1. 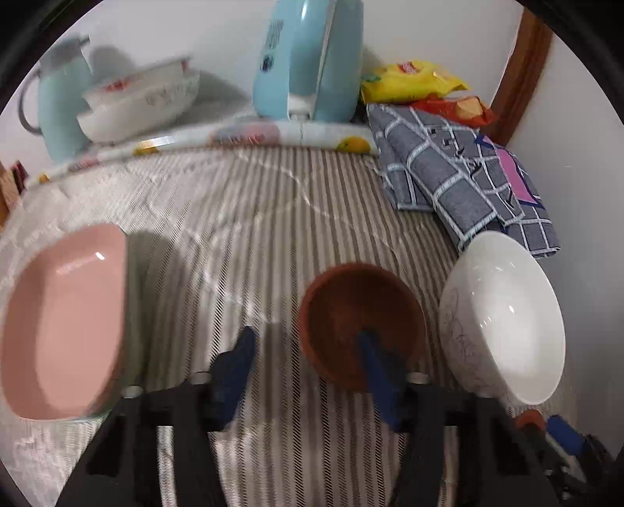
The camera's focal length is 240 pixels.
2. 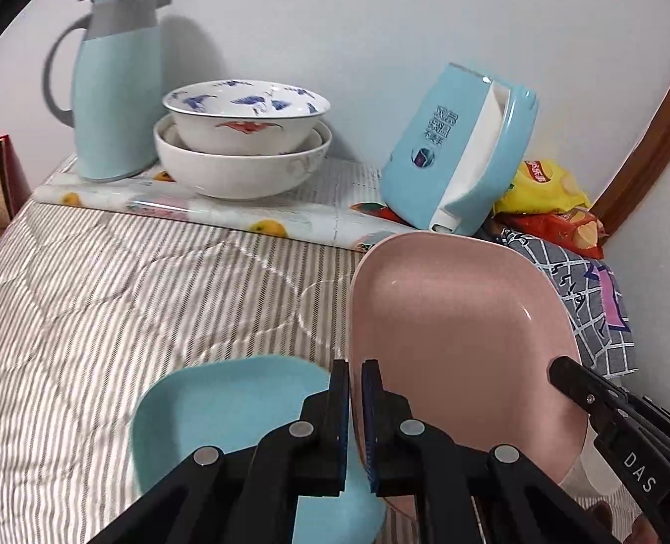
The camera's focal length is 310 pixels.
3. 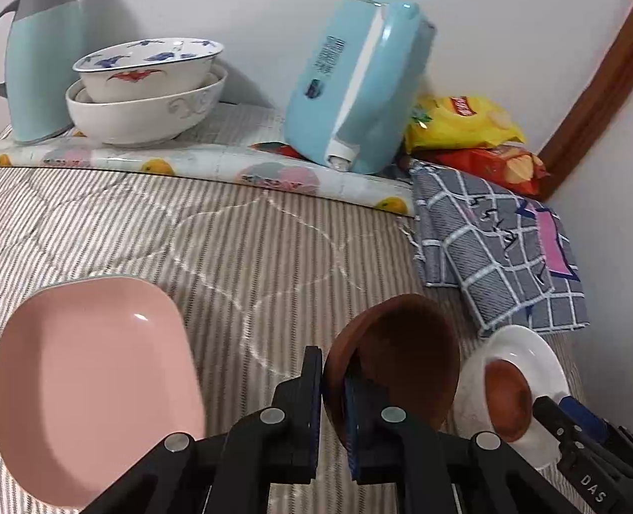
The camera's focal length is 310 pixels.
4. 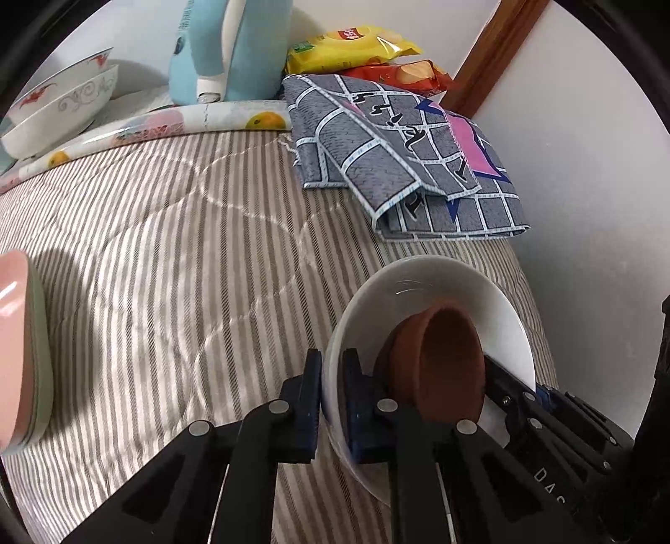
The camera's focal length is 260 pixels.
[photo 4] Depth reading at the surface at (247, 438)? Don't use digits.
Six centimetres.
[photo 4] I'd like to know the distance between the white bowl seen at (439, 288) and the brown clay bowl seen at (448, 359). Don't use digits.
Four centimetres.
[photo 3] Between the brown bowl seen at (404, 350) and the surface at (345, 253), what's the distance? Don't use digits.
Sixteen centimetres.
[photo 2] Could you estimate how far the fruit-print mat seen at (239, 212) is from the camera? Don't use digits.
Twenty-eight centimetres.
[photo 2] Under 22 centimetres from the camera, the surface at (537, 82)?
Nope.
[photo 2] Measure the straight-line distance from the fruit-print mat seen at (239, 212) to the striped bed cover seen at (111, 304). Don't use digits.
Fifteen centimetres.
